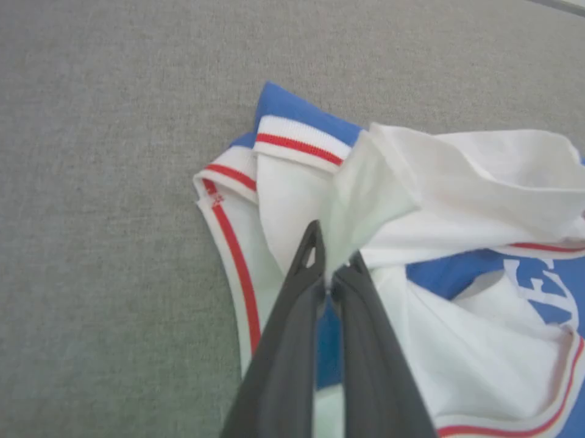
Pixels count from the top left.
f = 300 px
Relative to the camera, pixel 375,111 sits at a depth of 169 millimetres.
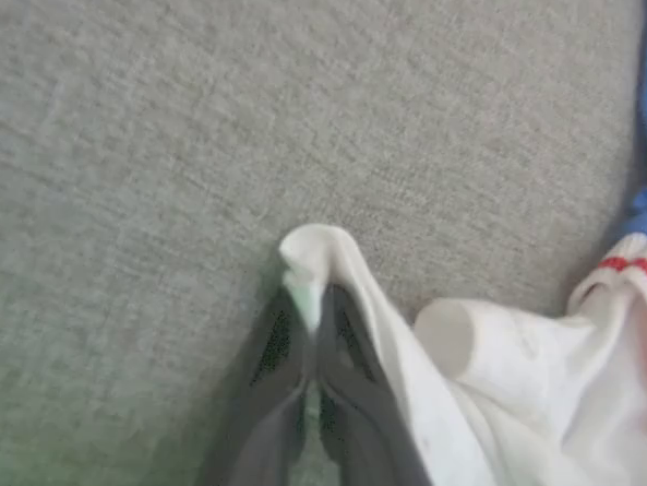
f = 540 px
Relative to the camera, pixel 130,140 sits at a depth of 75 millimetres.
